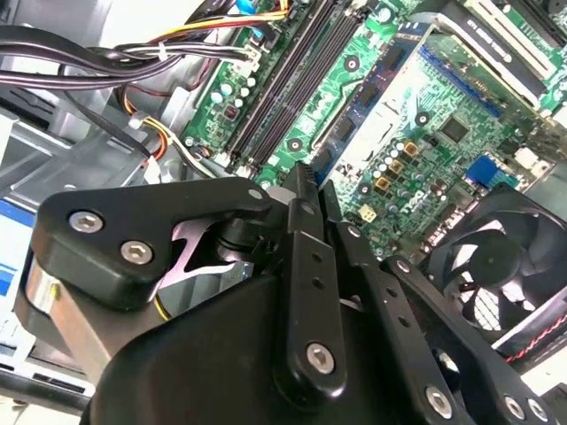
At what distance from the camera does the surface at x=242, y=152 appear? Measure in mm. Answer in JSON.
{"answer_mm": 282}
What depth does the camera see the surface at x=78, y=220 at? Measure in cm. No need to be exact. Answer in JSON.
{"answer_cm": 7}
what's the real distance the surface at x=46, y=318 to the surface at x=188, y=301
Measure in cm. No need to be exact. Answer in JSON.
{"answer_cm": 23}
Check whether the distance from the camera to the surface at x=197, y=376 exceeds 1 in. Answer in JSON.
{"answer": true}
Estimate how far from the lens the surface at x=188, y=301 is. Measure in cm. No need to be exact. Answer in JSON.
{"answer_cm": 31}
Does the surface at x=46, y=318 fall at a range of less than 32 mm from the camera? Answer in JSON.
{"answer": false}
